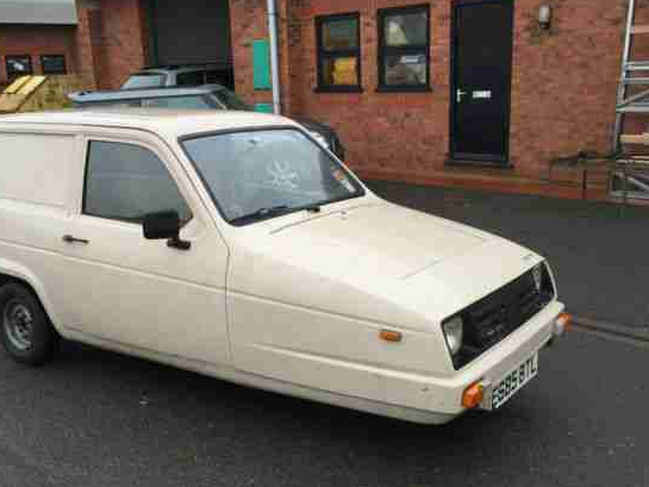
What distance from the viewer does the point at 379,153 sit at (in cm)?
1317

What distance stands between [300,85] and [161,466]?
36.7 feet

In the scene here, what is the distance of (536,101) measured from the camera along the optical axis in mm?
10990

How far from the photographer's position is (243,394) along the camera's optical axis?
4.62 meters

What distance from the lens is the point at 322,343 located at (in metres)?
3.59

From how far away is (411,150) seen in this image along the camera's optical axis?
41.6ft

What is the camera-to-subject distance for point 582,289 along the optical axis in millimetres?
6602

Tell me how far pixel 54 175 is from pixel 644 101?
7563 mm

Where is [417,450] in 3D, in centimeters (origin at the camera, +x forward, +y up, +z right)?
(395, -109, 49)

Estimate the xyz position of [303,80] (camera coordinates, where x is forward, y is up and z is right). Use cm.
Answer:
(1415, 306, -41)

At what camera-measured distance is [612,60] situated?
10.2 m

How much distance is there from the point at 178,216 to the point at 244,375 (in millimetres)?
926

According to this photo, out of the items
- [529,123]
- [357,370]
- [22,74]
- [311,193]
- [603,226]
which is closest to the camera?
[357,370]

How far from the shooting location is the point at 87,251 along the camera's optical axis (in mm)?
4467

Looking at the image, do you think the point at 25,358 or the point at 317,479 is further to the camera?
the point at 25,358

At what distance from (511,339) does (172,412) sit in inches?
79.0

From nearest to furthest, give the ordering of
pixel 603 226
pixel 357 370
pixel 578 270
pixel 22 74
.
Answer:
pixel 357 370 < pixel 578 270 < pixel 603 226 < pixel 22 74

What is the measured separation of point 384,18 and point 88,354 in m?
8.94

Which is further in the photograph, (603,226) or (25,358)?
(603,226)

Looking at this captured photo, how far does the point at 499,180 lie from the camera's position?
11593 mm

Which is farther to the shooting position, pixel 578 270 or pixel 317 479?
pixel 578 270

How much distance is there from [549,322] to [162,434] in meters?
2.20

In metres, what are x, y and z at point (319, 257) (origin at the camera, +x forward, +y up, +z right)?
(3.75, -0.07, -0.02)
